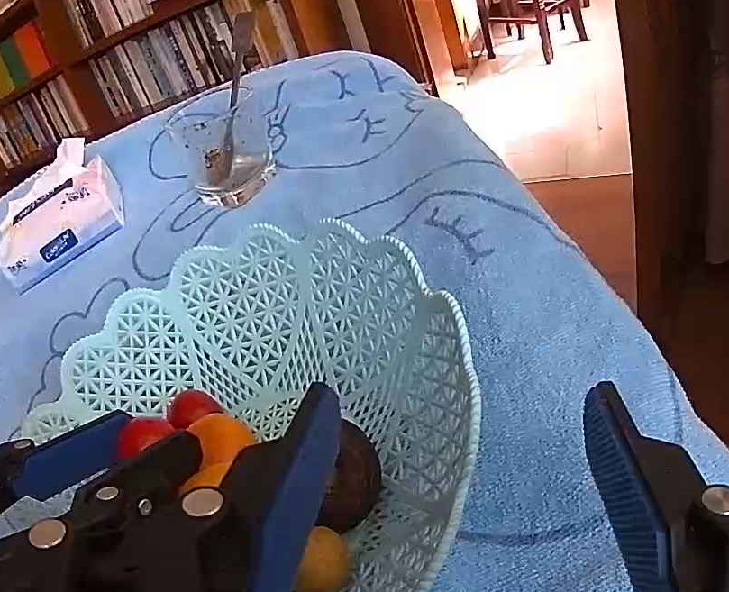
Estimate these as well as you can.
<question>hey which is further back, point (x=567, y=18) or point (x=290, y=180)</question>
<answer>point (x=567, y=18)</answer>
<question>For point (x=445, y=250) and point (x=609, y=118), whose distance to the camera is larger?</question>
<answer>point (x=609, y=118)</answer>
<question>Give the depth of point (x=629, y=501) relative to the camera. In cm, please.</question>
<answer>~8 centimeters</answer>
<question>How far into the scene is point (x=423, y=285), counting from the camera in cm?</question>
<answer>~20 centimeters</answer>
<question>Along the viewing direction, how far away is point (x=487, y=560) in cm?</question>
<answer>~16 centimeters</answer>
